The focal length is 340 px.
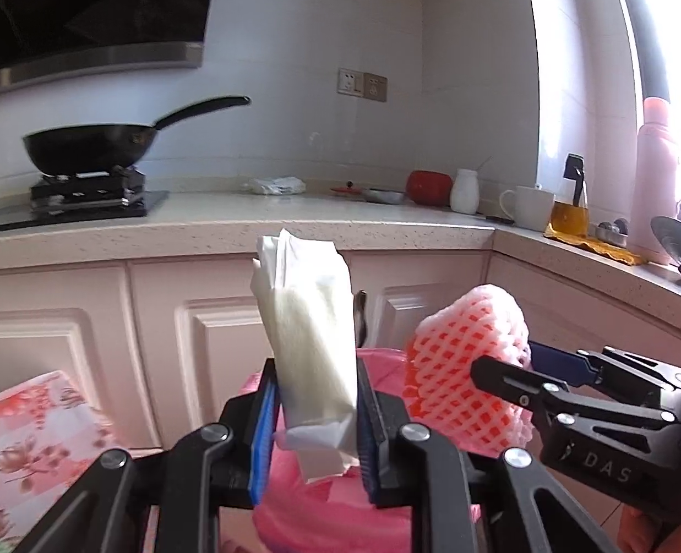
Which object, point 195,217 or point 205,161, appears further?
point 205,161

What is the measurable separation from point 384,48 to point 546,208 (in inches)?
30.22

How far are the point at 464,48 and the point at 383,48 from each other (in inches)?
10.96

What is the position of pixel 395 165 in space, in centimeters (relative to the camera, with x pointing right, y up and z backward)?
(19.0, 37.7, -110.5)

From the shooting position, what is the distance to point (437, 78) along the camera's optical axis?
97.1cm

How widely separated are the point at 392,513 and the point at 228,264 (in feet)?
1.10

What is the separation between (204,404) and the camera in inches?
18.19

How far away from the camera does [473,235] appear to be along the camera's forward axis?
21.02 inches

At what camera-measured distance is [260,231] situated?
1.281 ft

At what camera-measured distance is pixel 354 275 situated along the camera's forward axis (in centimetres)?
49.5

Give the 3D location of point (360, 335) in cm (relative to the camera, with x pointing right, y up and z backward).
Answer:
(3.1, -9.1, -52.4)

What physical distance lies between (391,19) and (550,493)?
1304 mm

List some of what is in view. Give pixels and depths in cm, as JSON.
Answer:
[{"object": "folded white paper napkin", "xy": [311, 331], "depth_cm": 11.0}, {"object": "pink-lined trash bin", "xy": [333, 540], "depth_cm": 16.1}]

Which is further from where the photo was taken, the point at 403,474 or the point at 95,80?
the point at 95,80

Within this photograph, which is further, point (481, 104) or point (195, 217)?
point (481, 104)

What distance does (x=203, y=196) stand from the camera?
0.68 metres

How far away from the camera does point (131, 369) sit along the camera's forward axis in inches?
15.67

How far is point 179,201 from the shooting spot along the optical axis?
1.934 feet
